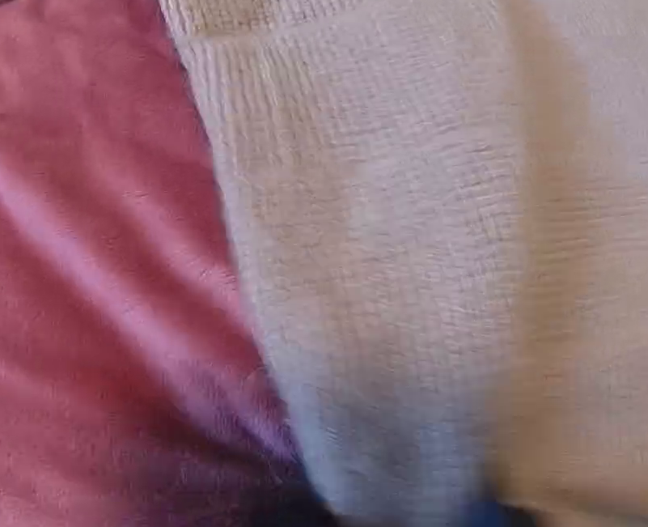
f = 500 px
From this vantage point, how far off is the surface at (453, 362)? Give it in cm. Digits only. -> 10.4
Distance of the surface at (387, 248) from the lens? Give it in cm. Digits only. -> 11.1
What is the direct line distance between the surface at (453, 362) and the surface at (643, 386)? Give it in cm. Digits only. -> 5.9
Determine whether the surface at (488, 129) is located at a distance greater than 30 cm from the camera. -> No.
